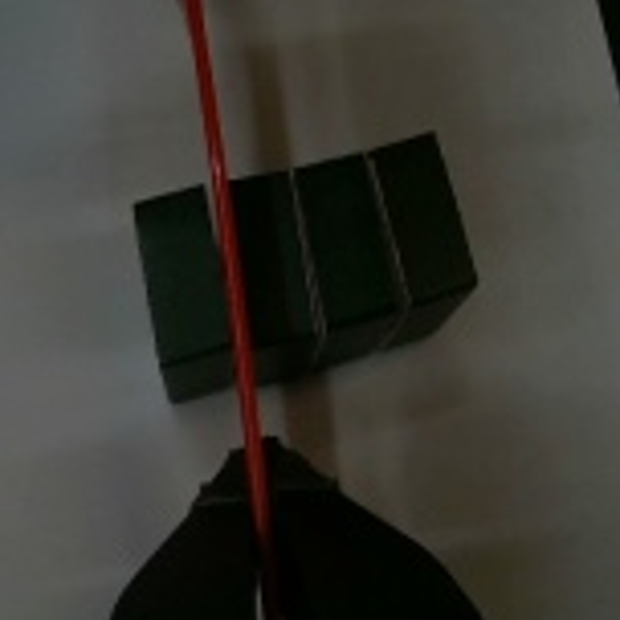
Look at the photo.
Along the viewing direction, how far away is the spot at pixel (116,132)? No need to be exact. 0.20 meters.
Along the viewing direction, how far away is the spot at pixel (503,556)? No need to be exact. 0.19 meters.
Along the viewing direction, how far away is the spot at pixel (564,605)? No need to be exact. 0.18 meters.
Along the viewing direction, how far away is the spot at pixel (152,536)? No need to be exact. 0.17 meters.
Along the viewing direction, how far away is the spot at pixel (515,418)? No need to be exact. 0.20 meters.
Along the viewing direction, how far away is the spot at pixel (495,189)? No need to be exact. 0.21 meters.
